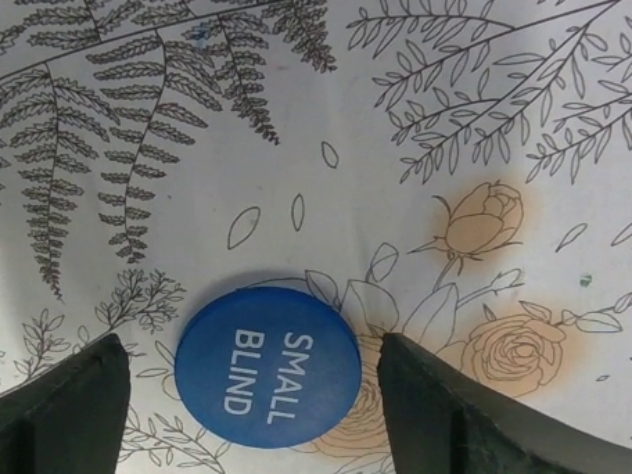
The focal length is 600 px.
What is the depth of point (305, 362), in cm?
15.4
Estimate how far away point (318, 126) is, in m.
0.131
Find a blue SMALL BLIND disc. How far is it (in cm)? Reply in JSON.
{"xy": [266, 369], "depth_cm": 15.5}
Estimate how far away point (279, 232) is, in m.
0.142
